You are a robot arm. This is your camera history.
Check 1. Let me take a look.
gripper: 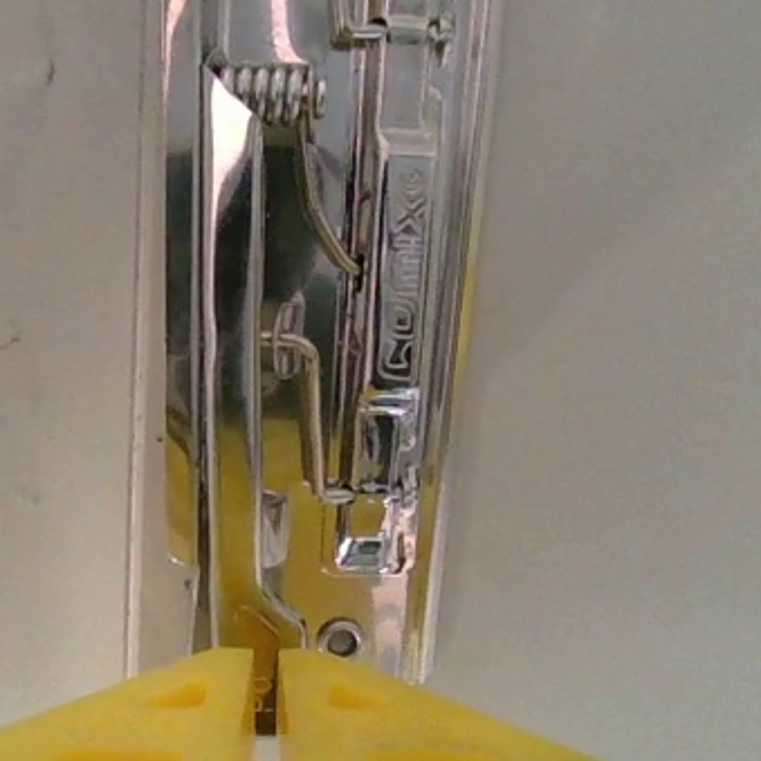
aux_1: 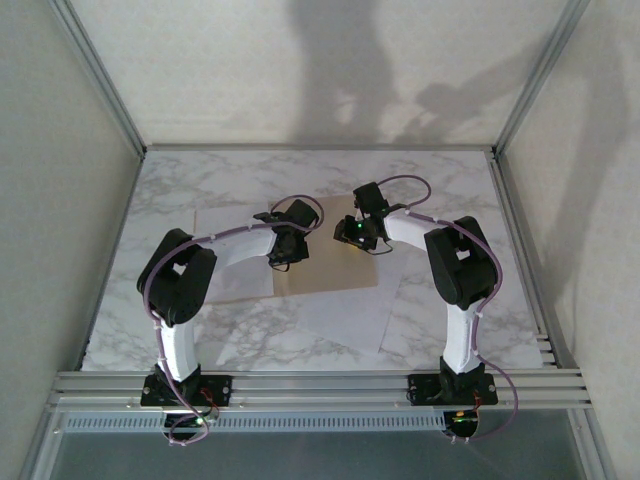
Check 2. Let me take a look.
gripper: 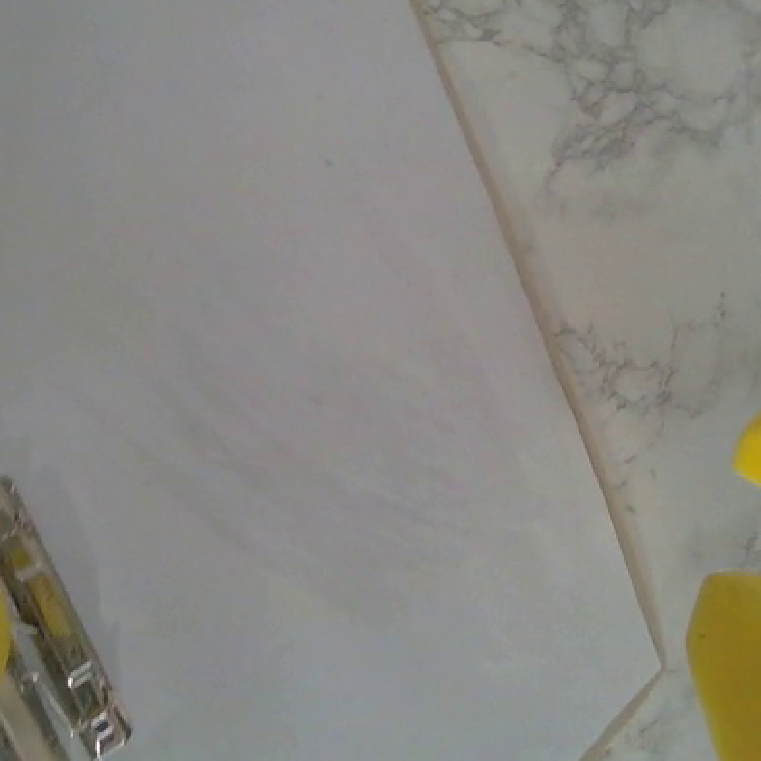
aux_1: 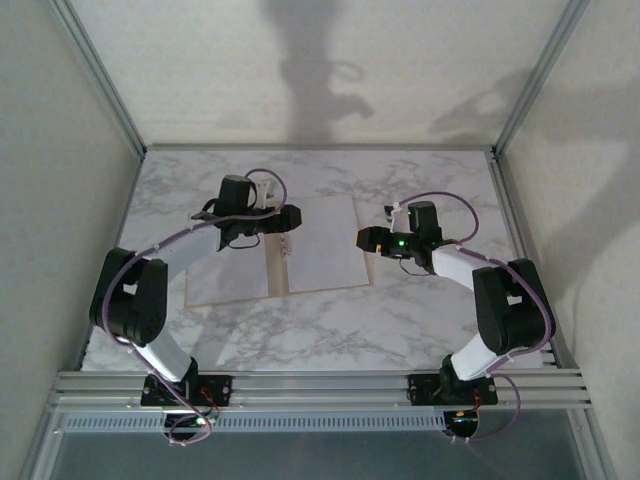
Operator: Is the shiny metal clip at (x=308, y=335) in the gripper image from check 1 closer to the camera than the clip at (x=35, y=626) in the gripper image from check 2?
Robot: Yes
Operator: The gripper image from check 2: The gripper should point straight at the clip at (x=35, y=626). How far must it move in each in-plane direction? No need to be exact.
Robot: Left by 3 inches and down by 3 inches
